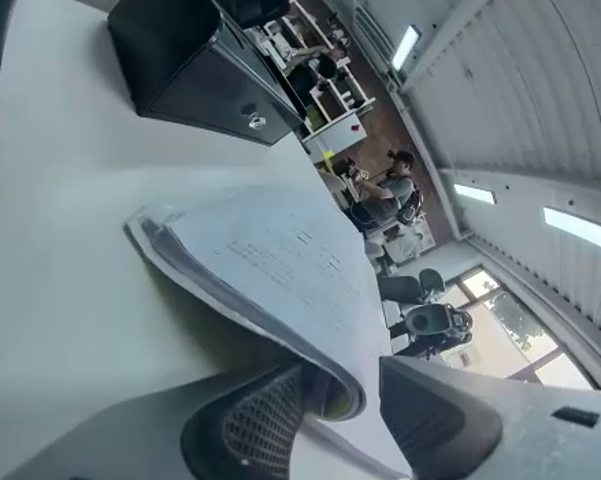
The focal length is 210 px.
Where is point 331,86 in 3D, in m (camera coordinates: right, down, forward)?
(0.477, -2.868, 3.394)

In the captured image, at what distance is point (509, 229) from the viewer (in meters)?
2.389

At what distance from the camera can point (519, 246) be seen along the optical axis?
225.7 centimetres

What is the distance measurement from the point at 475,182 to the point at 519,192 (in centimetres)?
117.2

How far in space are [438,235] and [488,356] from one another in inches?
117.09

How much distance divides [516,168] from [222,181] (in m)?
3.236

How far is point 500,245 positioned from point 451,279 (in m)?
1.272

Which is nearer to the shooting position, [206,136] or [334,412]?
[334,412]

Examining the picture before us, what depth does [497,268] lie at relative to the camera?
111.82 inches

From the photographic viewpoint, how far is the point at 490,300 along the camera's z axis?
2693mm

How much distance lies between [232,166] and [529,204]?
135.28 inches

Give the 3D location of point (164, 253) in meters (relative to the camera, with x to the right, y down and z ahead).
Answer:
(-0.064, 0.005, 0.091)

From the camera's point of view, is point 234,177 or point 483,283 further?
point 483,283

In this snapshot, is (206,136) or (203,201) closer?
(203,201)

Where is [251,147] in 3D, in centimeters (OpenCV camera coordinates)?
(-6.7, -12.2, 26.5)

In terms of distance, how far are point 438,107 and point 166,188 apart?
4326 millimetres

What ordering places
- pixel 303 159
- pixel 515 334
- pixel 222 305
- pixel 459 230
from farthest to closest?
pixel 459 230 → pixel 515 334 → pixel 303 159 → pixel 222 305

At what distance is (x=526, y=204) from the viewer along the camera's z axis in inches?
70.31

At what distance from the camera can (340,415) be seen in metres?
0.088

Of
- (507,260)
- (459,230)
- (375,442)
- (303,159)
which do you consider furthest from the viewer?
(459,230)

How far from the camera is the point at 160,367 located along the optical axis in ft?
0.225

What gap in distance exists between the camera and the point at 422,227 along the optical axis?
13.954ft

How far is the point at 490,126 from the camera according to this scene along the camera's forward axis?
186.4cm
